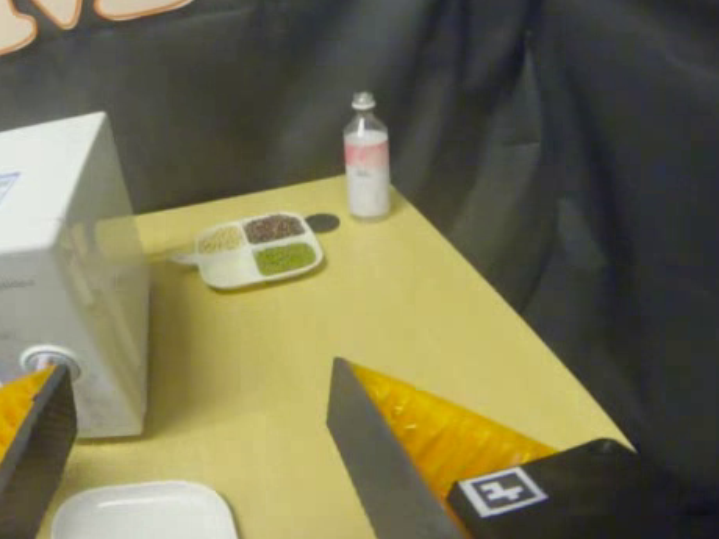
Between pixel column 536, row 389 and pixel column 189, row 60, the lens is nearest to pixel column 536, row 389.
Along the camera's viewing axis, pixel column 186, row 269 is 620 mm out.
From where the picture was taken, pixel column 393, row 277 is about 593 mm away.
